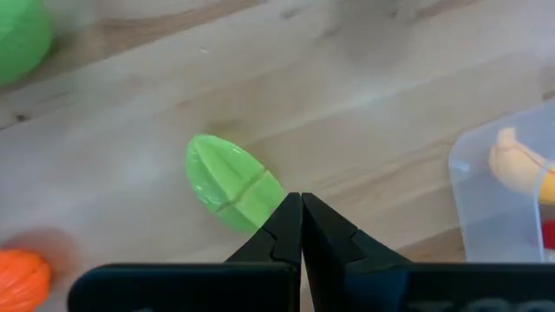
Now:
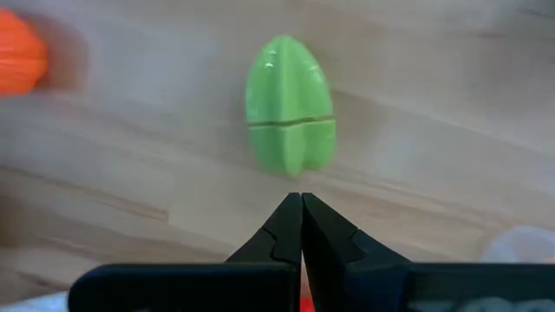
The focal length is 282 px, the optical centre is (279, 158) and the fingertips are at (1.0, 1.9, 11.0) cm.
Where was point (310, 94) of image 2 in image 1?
[236, 165]
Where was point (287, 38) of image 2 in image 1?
[197, 139]
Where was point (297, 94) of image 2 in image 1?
[227, 170]
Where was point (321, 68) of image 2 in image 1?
[233, 143]
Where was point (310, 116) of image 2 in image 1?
[248, 180]
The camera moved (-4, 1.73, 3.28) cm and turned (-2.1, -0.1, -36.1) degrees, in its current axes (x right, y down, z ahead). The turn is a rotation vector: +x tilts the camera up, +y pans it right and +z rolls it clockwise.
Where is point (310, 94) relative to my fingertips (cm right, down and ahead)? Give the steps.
Same point in image 1: (236, 165)
Lens distortion: small
With the camera's turn undone = (236, 165) rotated by (2.1, 0.1, 36.1) degrees = (244, 129)
Shift in x = 244 - 310 = -66 px
Pixels from centre = 244 - 279 = -35 px
Depth = (focal length * move right - pixels from centre * move ahead) / shift = (282 * (-4) - (-35) * 3.28) / (-66) = (-1128 - (-114.8)) / (-66) = -1013.2 / (-66) = 15.4 cm
Right of the camera = (x - centre x) * depth / focal length = (310 - 279) * 15.4 / 282 = 1.7 cm
Down from the camera = (y - centre y) * depth / focal length = (94 - 158) * 15.4 / 282 = -3.5 cm
From the fingertips = (right, down, depth) - fingertips = (1.7, -3.5, 15.4) - (1.0, 1.9, 11.0) = (0.7, -5.4, 4.4) cm
If I closed now, would that point be between the fingertips? no
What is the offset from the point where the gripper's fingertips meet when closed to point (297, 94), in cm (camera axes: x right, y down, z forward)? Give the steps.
Same point in image 1: (227, 170)
Lens distortion: small
With the camera's turn undone = (227, 170) rotated by (2.1, 0.1, 36.1) degrees = (233, 128)
Shift in x = 233 - 297 = -64 px
Pixels from centre = 233 - 279 = -46 px
Depth = (focal length * move right - pixels from centre * move ahead) / shift = (282 * (-4) - (-46) * 3.28) / (-64) = (-1128 - (-150.88)) / (-64) = -977.12 / (-64) = 15.3 cm
Right of the camera = (x - centre x) * depth / focal length = (297 - 279) * 15.3 / 282 = 1.0 cm
Down from the camera = (y - centre y) * depth / focal length = (94 - 158) * 15.3 / 282 = -3.5 cm
From the fingertips = (right, down, depth) - fingertips = (1.0, -3.5, 15.3) - (1.0, 1.9, 11.0) = (0.0, -5.4, 4.3) cm
If I closed now, would that point be between the fingertips? no
